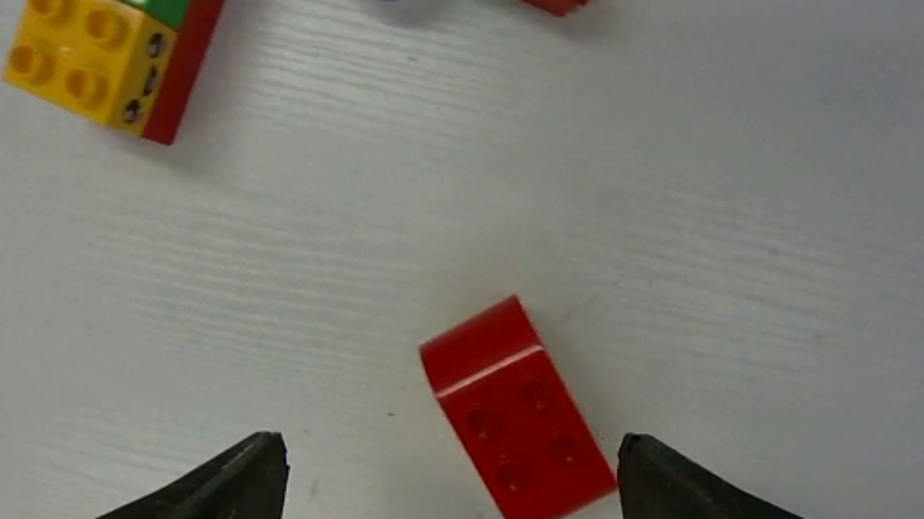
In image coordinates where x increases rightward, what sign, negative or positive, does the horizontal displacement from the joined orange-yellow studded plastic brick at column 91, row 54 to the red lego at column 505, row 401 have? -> positive
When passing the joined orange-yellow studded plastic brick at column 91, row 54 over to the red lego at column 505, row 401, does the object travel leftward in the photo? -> no
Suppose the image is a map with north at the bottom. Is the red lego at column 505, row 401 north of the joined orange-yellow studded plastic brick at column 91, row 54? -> yes
